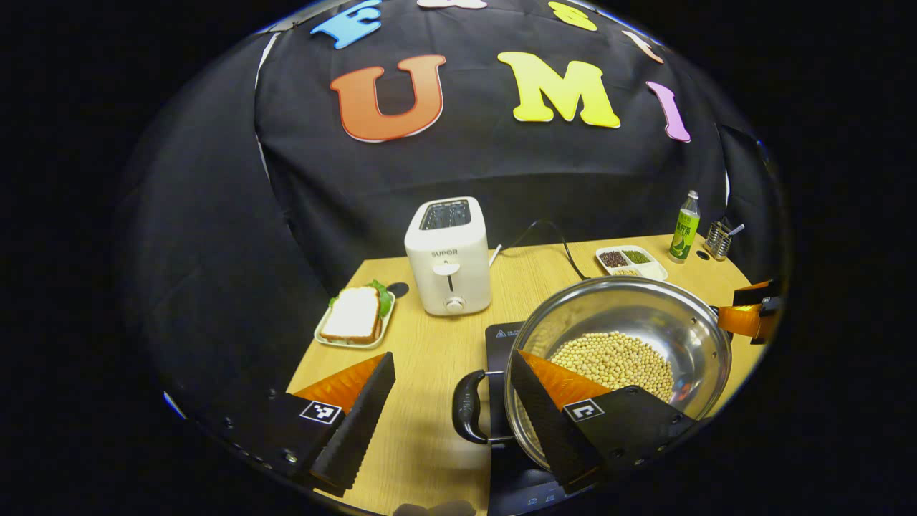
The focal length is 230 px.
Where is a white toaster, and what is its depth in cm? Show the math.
Position in the image: (448, 254)
Opposite edges: (410, 263), (488, 252)
Span in pixels = √((488 − 410)² + (263 − 252)²) = 79 px
Real span ≈ 10.9 cm
Distance from the camera = focal length × real span / span in pixels = 230 × 10.9 / 79 = 31.7 cm
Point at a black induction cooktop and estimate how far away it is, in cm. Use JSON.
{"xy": [501, 337], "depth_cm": 27.1}
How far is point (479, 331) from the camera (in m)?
0.339
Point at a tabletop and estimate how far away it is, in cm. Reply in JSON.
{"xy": [423, 358], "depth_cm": 30.0}
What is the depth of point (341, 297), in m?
0.371
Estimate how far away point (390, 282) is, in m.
0.481
